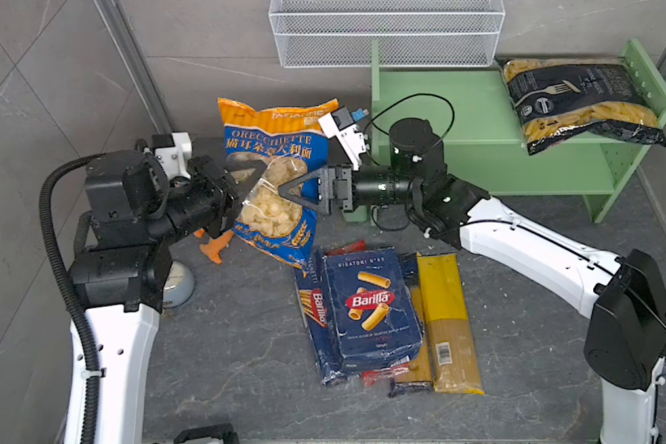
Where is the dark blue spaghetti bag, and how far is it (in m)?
(419, 379), 0.823 m
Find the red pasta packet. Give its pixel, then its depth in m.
(370, 378), 0.834 m
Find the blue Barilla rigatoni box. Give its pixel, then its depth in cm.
(375, 313), 83.6 cm
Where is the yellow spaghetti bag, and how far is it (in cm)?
(455, 370), 83.3 cm
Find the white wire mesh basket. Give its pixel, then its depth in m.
(321, 11), 0.935 m
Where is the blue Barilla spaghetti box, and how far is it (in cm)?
(344, 276), 87.6 cm
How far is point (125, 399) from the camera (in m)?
0.409
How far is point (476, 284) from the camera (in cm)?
97.0
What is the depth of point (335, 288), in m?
0.853
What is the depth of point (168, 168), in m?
0.612
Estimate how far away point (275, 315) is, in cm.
92.4
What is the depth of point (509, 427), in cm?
80.1
